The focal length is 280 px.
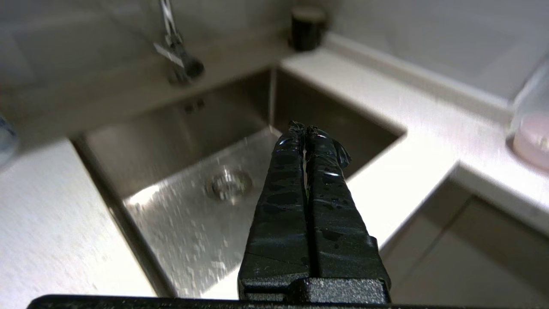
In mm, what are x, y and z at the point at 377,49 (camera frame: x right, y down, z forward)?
(255, -279, 700)

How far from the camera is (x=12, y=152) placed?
0.445 meters

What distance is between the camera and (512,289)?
0.541 meters

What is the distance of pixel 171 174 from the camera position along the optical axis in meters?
0.708

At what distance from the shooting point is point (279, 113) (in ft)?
2.681

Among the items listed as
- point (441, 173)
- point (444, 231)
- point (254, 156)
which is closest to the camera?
point (441, 173)

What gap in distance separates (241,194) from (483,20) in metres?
0.613

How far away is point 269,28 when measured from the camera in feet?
2.632

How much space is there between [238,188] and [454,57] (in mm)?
563

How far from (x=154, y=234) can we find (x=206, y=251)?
12.6cm

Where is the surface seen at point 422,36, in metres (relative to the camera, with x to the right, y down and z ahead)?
(0.323, -0.273, 0.613)

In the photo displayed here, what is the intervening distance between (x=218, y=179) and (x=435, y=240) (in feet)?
1.732

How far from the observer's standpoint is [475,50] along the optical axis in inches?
21.81

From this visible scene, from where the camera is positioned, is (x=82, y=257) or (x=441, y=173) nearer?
(x=82, y=257)

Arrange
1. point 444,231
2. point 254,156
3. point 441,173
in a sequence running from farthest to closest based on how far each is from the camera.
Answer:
1. point 254,156
2. point 444,231
3. point 441,173

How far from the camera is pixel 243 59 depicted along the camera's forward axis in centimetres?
73.8

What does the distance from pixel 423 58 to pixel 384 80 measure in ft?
0.307

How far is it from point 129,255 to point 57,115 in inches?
14.74

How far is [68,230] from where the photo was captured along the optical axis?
36.0 cm

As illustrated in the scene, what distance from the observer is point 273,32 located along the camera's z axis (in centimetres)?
80.5

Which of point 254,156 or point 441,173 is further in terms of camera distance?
point 254,156

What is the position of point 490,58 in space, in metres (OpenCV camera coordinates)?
(0.418, -0.199, 0.542)

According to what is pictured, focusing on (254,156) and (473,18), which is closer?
(473,18)
